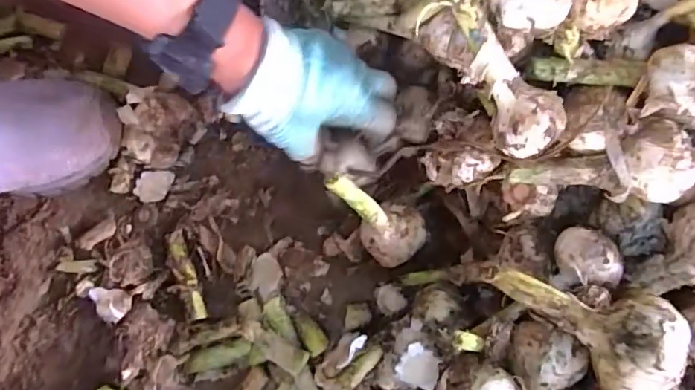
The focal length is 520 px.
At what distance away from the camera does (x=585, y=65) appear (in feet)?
1.065

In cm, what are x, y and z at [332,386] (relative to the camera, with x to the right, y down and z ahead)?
(-1.0, 13.4, 36.5)

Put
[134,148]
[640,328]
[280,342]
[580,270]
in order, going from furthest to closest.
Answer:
1. [134,148]
2. [280,342]
3. [580,270]
4. [640,328]

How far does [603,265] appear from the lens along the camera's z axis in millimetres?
316

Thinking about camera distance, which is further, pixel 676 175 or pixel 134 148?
pixel 134 148

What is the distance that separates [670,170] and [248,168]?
0.312 m

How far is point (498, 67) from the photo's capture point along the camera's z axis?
0.312 metres

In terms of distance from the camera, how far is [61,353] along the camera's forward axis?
0.408 m

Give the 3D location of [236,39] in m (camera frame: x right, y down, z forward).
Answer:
(-0.066, -0.094, 0.315)

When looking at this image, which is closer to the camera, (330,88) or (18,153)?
(330,88)

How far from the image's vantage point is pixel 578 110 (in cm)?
32.6

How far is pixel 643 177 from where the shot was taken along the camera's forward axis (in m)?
0.307

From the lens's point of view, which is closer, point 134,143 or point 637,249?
point 637,249

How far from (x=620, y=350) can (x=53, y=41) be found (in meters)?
0.517

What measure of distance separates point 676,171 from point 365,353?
0.232m

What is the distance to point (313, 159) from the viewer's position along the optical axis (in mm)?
398

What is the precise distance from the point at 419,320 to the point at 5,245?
0.332 meters

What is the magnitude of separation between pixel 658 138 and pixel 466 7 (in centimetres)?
14.0

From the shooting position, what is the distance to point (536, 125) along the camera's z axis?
1.011 ft

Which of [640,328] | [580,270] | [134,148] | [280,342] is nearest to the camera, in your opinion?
[640,328]

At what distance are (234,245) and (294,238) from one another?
0.048 metres

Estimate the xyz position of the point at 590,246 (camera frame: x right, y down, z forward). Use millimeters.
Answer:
(155, 32, 319)

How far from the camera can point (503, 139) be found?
1.063 ft
